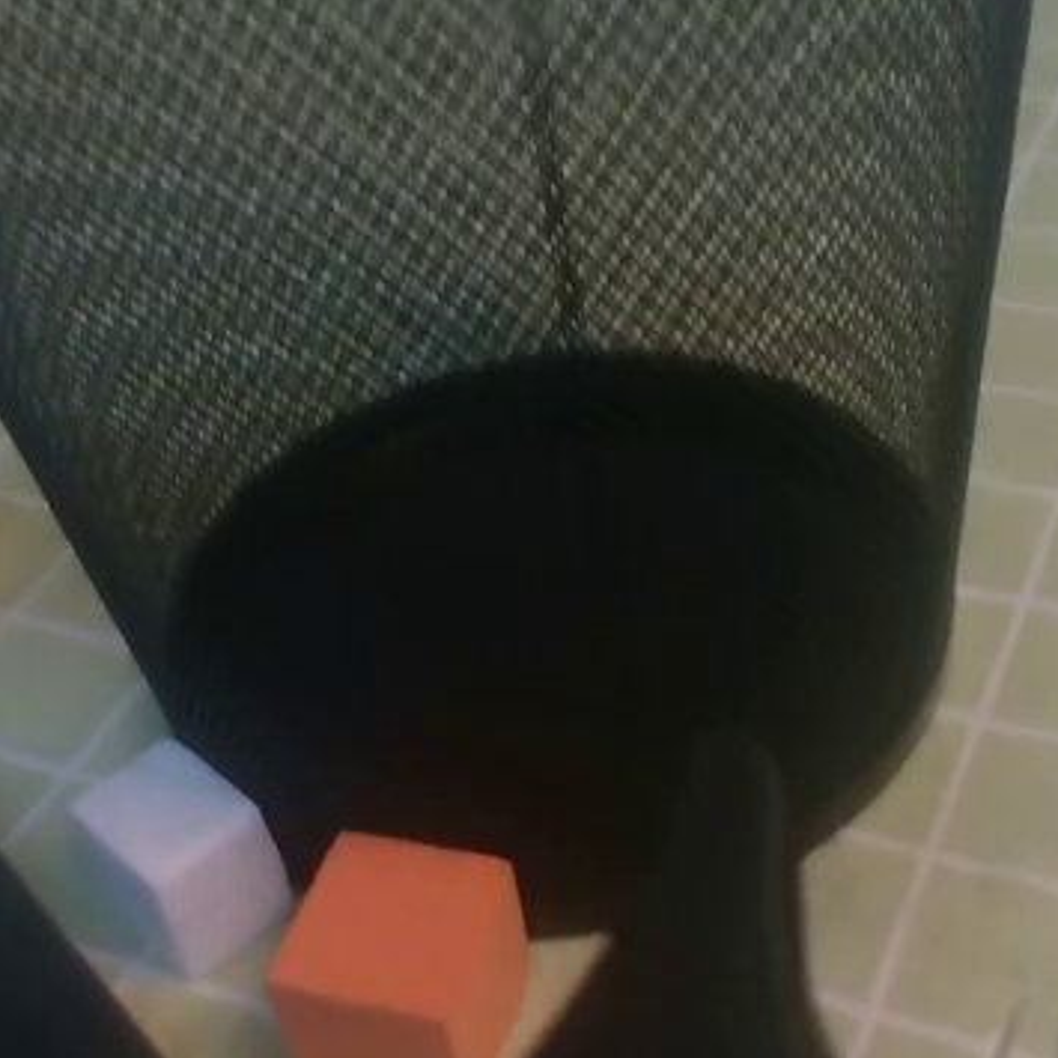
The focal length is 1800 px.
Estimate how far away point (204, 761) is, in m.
0.379
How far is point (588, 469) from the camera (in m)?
0.326
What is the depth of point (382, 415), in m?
0.321
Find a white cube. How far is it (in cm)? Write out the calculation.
Location: (174, 838)
Opposite edges: (125, 771), (246, 941)
Apparent span = √((246 - 125)² + (941 - 771)²) = 209 px
True span ≈ 4.3 cm
Depth = focal length × true span / apparent span = 1800 × 4.3 / 209 = 37.0 cm
